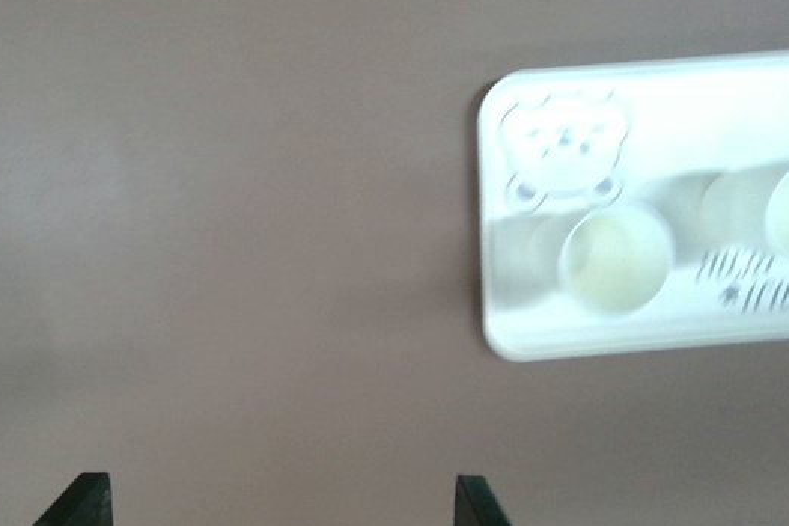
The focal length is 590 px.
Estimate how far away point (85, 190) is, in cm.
44.9
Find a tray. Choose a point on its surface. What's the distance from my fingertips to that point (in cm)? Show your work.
Where the fingertips would meet: pixel (282, 506), depth: about 16.4 cm
Tray: pixel (631, 169), depth: about 45.6 cm
Ahead = object depth - fingertip depth = 45.6 - 16.4 = 29.2 cm
Right of the fingertips: about 25.6 cm
Down from the fingertips: about -15.3 cm
Total distance = sqrt(ahead^2 + right^2 + down^2) = sqrt(29.2^2 + 25.6^2 + (-15.3)^2) = 41.7 cm
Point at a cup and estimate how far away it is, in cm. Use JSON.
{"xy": [747, 207], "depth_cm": 40.2}
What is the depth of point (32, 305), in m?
0.463
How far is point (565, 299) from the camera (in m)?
0.471
